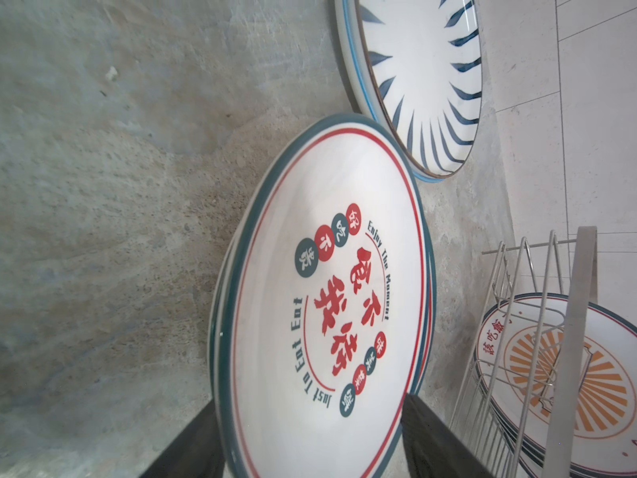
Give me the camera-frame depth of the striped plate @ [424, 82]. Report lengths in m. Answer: 0.237 metres
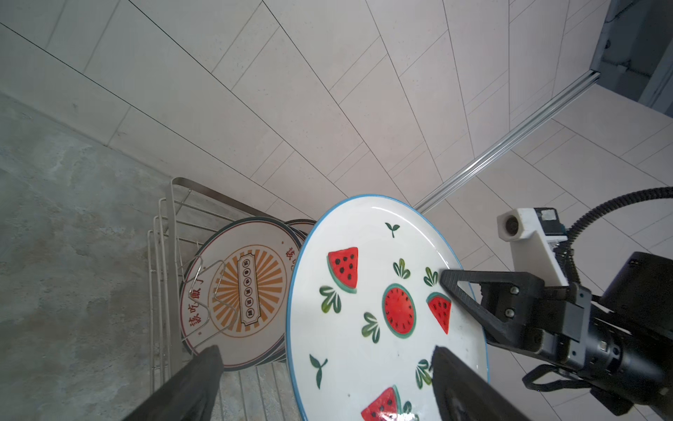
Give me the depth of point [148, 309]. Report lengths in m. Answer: 0.294 metres
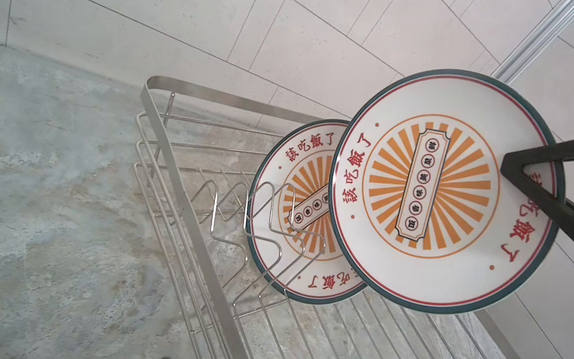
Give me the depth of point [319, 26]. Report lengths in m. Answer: 0.527 metres
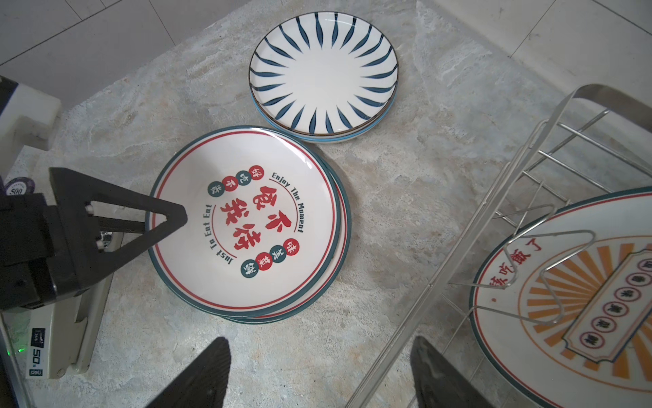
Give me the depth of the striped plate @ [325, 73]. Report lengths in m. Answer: 0.323 metres
